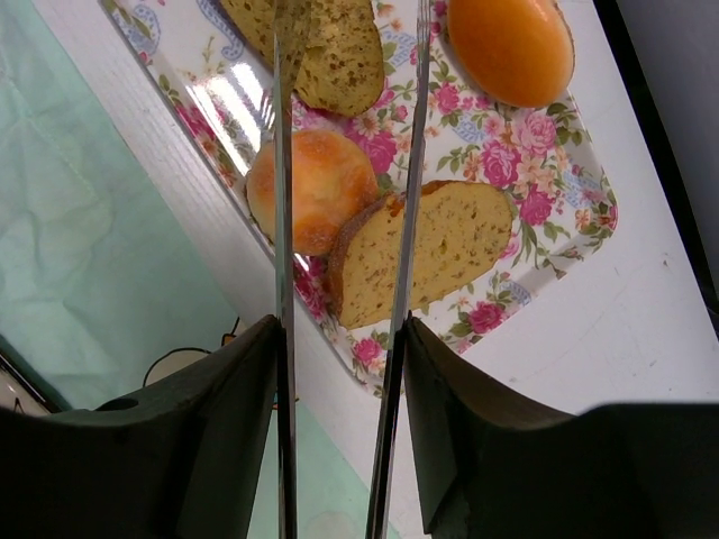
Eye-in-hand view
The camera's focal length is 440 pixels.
When the wrist drifts left in the image from above the round orange fruit at (511, 44), is it going away from or toward the speckled olive-brown loaf?
[A] toward
[B] away from
[A]
If this image were mirrored top-to-bottom, would the speckled olive-brown loaf then be to the right or left of the round orange fruit at (511, 44)?
[A] right
[B] left
[B]
